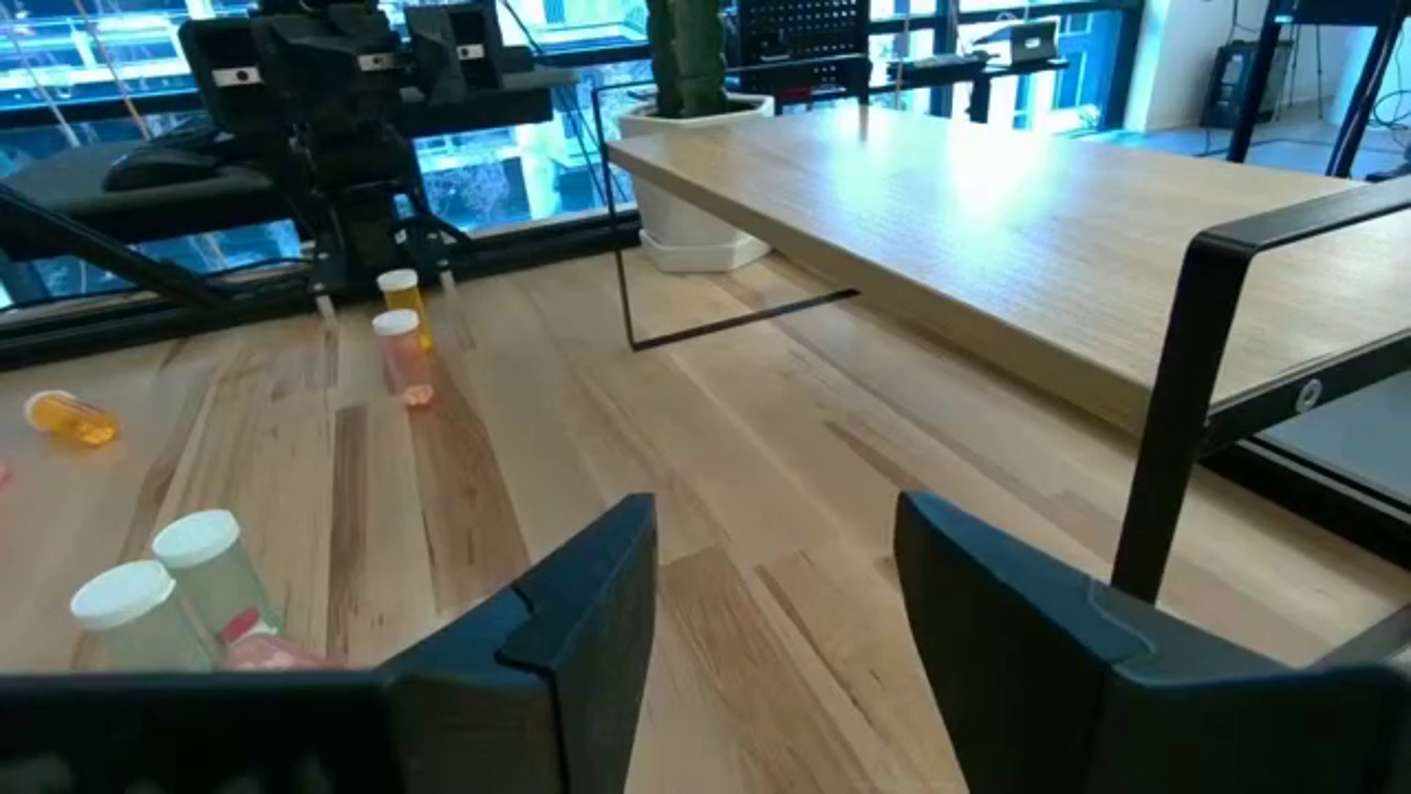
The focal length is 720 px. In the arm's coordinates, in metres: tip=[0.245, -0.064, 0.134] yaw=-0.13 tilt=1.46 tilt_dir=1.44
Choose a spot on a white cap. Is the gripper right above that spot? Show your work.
White cap: pixel (128, 587)
Spot straight below the gripper: below the image
Offset right in the image ~ -0.218 m
Offset up in the image ~ 0.097 m
Image right, in the arm's axes = (cos(yaw), sin(yaw)) = (cos(-0.13), sin(-0.13)) = (0.992, -0.130)
Image up, in the arm's axes = (-sin(yaw), cos(yaw)) = (0.130, 0.992)
Move = offset right * image right + offset up * image up = -0.218 * (0.992, -0.130) + 0.097 * (0.130, 0.992) = (-0.204, 0.125) m
Goal = tip + move = (0.245, -0.064) + (-0.204, 0.125) = (0.041, 0.061) m
Length of the move = sqrt((-0.204)**2 + 0.125**2) = 0.239 m
Lined up (within 0.02 m)? 0.239 >= 0.02, so no
